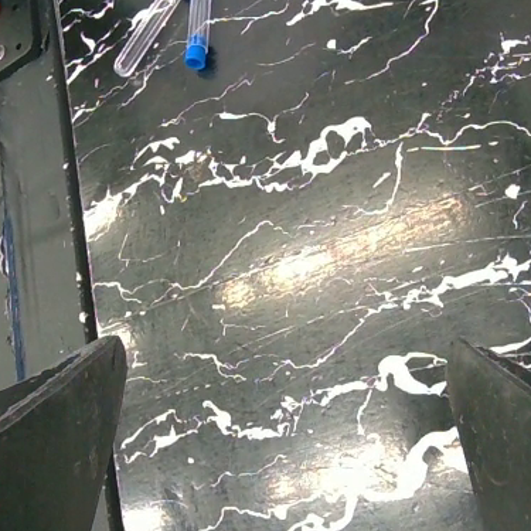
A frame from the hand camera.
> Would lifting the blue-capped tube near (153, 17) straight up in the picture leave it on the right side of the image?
No.
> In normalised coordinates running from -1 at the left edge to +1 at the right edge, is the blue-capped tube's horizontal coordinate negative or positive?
Negative.
